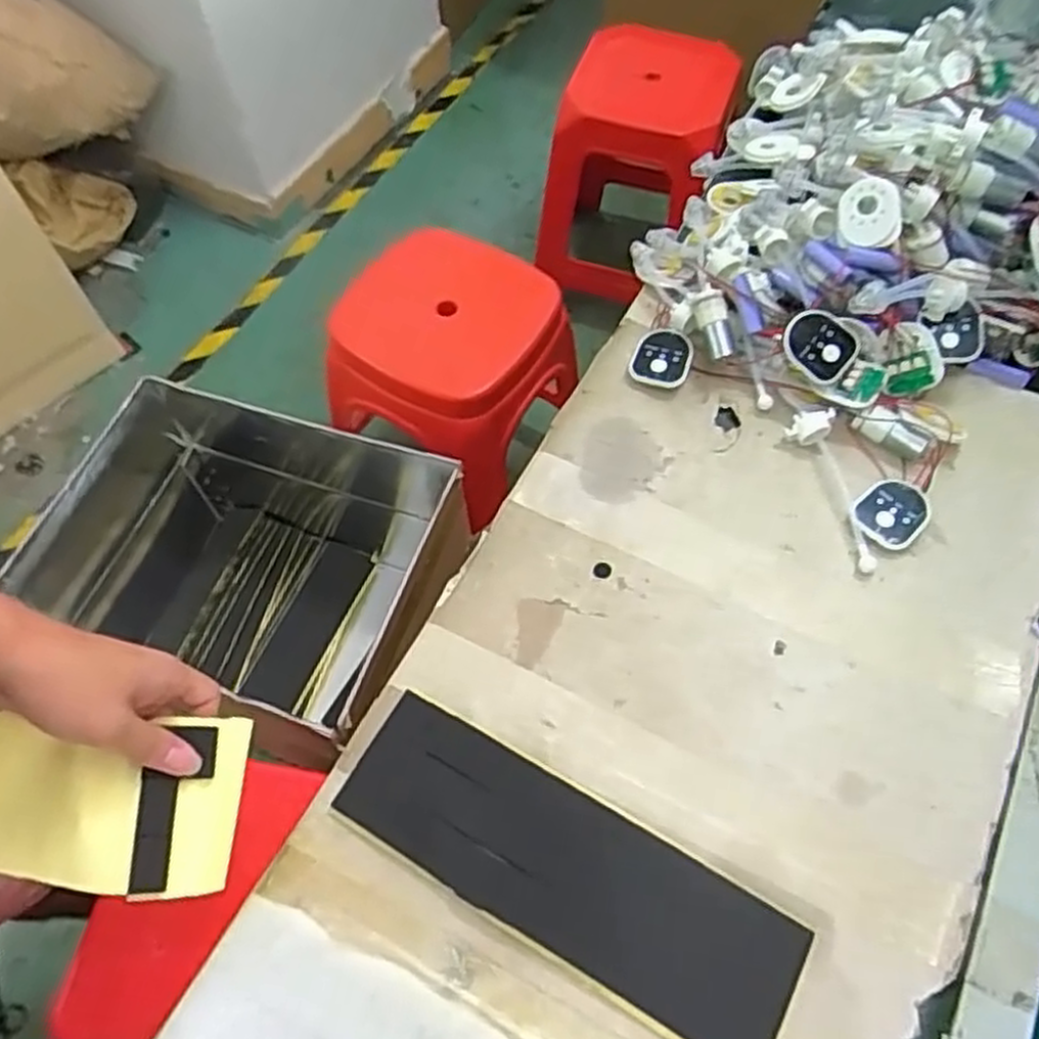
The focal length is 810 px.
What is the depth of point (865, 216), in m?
0.67
